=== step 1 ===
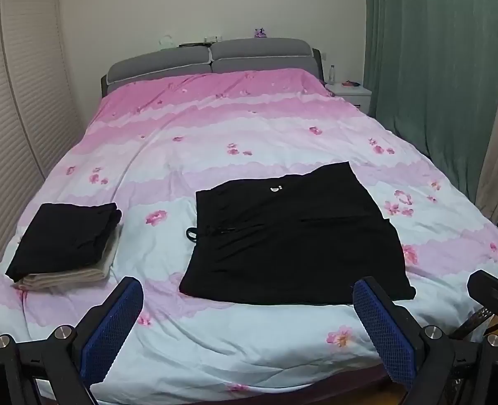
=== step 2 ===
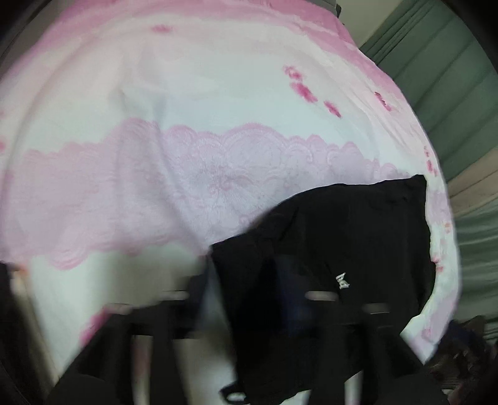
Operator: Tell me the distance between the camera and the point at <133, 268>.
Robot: About 127 millimeters.
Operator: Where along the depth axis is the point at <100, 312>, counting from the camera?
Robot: The camera is 107 millimeters from the point at <100, 312>.
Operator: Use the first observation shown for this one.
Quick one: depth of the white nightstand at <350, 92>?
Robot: Approximately 2114 millimeters.
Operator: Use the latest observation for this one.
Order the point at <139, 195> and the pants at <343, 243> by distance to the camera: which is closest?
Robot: Looks like the point at <139, 195>.
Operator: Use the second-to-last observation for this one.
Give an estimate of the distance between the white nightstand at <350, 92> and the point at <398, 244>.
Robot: My estimate is 2010 millimeters.
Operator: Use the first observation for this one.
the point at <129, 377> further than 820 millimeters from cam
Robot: No.
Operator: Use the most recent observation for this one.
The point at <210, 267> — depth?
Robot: 140 millimeters, roughly.
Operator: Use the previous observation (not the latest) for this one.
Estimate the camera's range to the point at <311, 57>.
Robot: Approximately 1888 millimeters.
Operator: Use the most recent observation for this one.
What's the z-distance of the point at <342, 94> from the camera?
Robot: I'd estimate 268 millimeters.
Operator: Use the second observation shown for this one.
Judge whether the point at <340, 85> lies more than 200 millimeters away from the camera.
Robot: Yes.
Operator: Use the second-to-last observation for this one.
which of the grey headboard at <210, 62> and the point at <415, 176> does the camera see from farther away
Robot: I'd go with the grey headboard at <210, 62>.
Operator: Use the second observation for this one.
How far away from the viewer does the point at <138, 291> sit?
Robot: It's about 124 millimeters away.
